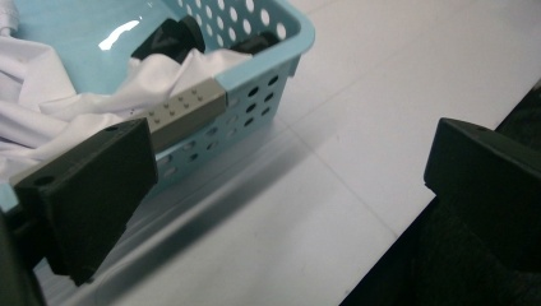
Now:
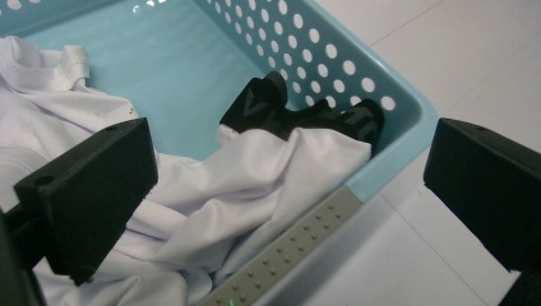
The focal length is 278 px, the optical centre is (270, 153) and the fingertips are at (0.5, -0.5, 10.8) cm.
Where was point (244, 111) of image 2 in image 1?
[152, 45]
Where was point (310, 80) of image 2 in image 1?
[228, 29]
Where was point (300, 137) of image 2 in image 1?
[193, 56]
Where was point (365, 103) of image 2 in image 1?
[263, 34]
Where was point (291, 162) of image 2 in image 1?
[182, 75]
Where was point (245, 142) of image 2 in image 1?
[144, 65]
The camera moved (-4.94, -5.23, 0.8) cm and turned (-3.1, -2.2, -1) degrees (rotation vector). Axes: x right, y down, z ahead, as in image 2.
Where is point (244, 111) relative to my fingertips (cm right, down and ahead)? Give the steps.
Match in image 1: (152, 45)
Lens distortion: small
Corrected for the turn = (152, 45) rotated by (3.1, 2.2, 1) degrees = (164, 27)
Shift in y = 27 - 111 = -84 px
Pixels from centre = 27 - 153 = -126 px
Depth = (focal length * move down - pixels from centre * move ahead) / shift = (278 * (-5.23) - (-126) * 0.8) / (-84) = (-1453.94 - (-100.8)) / (-84) = -1353.14 / (-84) = 16.1 cm
Right of the camera = (x - centre x) * depth / focal length = (244 - 270) * 16.1 / 278 = -1.5 cm
Down from the camera = (y - centre y) * depth / focal length = (111 - 153) * 16.1 / 278 = -2.4 cm
Offset = (right, down, depth) - fingertips = (-1.5, -2.4, 16.1) - (0.5, -0.5, 10.8) = (-2.0, -1.9, 5.3) cm
Is that point where the fingertips would close? no
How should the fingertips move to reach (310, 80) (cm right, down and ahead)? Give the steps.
Match in image 1: (228, 29)
Lens distortion: small
Corrected for the turn = (228, 29) rotated by (3.1, 2.2, 1) degrees = (240, 11)
Shift in x = 240 - 310 = -70 px
Pixels from centre = 240 - 270 = -30 px
Depth = (focal length * move right - pixels from centre * move ahead) / shift = (278 * (-4.94) - (-30) * 0.8) / (-70) = (-1373.32 - (-24)) / (-70) = -1349.32 / (-70) = 19.3 cm
Right of the camera = (x - centre x) * depth / focal length = (310 - 270) * 19.3 / 278 = 2.8 cm
Down from the camera = (y - centre y) * depth / focal length = (80 - 153) * 19.3 / 278 = -5.1 cm
Offset = (right, down, depth) - fingertips = (2.8, -5.1, 19.3) - (0.5, -0.5, 10.8) = (2.3, -4.6, 8.5) cm
Is that point where the fingertips would close? no
